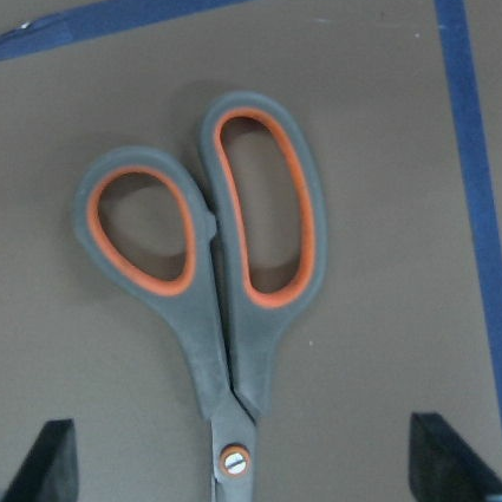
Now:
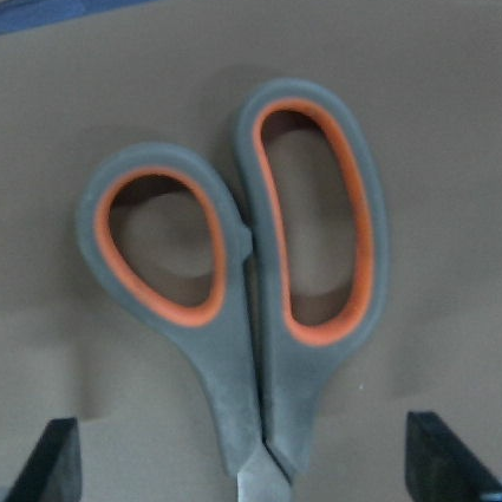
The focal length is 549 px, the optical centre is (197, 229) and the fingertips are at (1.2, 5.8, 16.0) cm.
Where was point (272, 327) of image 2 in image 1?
[235, 294]
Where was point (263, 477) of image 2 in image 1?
[233, 419]
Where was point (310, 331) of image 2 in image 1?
[266, 297]
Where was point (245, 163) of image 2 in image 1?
[208, 161]
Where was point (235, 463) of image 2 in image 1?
[208, 408]
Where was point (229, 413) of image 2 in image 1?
[202, 366]
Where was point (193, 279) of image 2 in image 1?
[169, 257]
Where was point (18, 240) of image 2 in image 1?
[22, 229]
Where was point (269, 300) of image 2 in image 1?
[232, 272]
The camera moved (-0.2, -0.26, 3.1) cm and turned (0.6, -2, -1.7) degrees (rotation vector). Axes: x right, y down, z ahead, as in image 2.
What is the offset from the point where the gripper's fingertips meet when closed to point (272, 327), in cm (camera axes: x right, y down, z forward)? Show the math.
Match in image 1: (235, 294)
Lens distortion: small
Without the rotation = (235, 294) rotated by (-0.6, 2, 1.7) degrees = (252, 301)
Disparity in y = 301 − 327 = -26 px
Pixels from centre = 301 − 229 = 72 px
Depth = (focal length × move down − pixels from centre × move ahead) / disparity = (549 × (-0.26) − 72 × 3.1) / (-26) = (-142.74 − 223.2) / (-26) = -365.94 / (-26) = 14.1 cm
Right of the camera = (x − centre x) × depth / focal length = (272 − 197) × 14.1 / 549 = 1.9 cm
Down from the camera = (y − centre y) × depth / focal length = (327 − 229) × 14.1 / 549 = 2.5 cm
Offset = (right, down, depth) − fingertips = (1.9, 2.5, 14.1) − (1.2, 5.8, 16.0) = (0.7, -3.3, -1.9) cm
Would the fingertips close on that exact spot? no
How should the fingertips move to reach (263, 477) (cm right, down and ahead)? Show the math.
Match in image 1: (233, 419)
Lens distortion: small
Without the rotation = (233, 419) rotated by (-0.6, 2, 1.7) degrees = (247, 427)
Disparity in y = 427 − 477 = -50 px
Pixels from centre = 427 − 229 = 198 px
Depth = (focal length × move down − pixels from centre × move ahead) / disparity = (549 × (-0.26) − 198 × 3.1) / (-50) = (-142.74 − 613.8) / (-50) = -756.54 / (-50) = 15.1 cm
Right of the camera = (x − centre x) × depth / focal length = (263 − 197) × 15.1 / 549 = 1.8 cm
Down from the camera = (y − centre y) × depth / focal length = (477 − 229) × 15.1 / 549 = 6.8 cm
Offset = (right, down, depth) − fingertips = (1.8, 6.8, 15.1) − (1.2, 5.8, 16.0) = (0.6, 1.0, -0.9) cm
Would the fingertips close on that exact spot? yes
